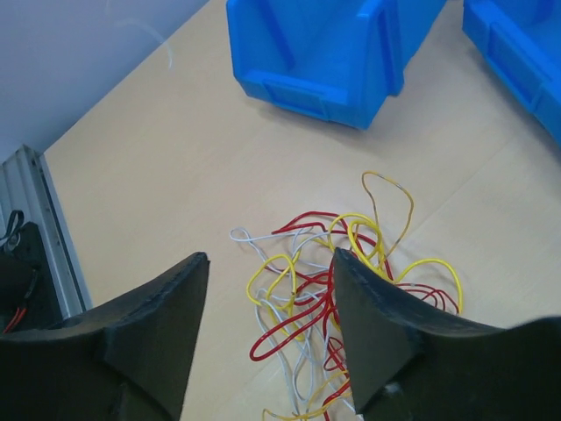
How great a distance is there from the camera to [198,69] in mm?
485

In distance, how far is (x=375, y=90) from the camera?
0.30 m

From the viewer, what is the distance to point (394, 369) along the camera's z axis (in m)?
0.07

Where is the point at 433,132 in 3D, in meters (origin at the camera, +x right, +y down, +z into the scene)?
(0.135, -0.071, 0.307)

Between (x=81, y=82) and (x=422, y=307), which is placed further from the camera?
(x=81, y=82)

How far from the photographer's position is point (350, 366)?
113mm

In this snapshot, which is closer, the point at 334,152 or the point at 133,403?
the point at 133,403

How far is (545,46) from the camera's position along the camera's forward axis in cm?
29.5

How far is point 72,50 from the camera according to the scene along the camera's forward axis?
541 millimetres

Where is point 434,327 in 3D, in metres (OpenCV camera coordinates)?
(0.030, 0.022, 0.067)

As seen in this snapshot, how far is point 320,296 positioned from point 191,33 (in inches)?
18.11

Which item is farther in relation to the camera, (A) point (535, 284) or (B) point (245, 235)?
(B) point (245, 235)

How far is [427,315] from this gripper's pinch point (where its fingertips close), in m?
0.08

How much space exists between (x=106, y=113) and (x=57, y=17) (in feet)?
0.49

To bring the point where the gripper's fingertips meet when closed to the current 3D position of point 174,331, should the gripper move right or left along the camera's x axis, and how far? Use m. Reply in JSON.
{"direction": "left", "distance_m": 0.026}

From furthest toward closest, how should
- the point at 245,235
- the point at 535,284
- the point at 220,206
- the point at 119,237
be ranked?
1. the point at 119,237
2. the point at 220,206
3. the point at 245,235
4. the point at 535,284

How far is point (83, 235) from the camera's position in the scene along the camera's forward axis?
1.412ft

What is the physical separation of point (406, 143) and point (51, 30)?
541 millimetres

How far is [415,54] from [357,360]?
341mm

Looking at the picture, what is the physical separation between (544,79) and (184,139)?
361 millimetres

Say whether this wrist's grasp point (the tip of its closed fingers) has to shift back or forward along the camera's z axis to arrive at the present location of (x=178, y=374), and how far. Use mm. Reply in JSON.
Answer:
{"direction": "back", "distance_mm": 45}

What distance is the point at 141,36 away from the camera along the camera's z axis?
1.909 ft

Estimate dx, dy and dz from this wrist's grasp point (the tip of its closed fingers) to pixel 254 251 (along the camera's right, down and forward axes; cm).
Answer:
(-2.1, 1.7, 17.8)

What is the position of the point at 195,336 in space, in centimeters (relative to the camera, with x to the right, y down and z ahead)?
(-3.1, 4.4, 12.4)

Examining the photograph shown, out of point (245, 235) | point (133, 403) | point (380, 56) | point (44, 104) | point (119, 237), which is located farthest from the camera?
point (44, 104)

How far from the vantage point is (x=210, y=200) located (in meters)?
0.38

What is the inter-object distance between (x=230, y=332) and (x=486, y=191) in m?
0.24
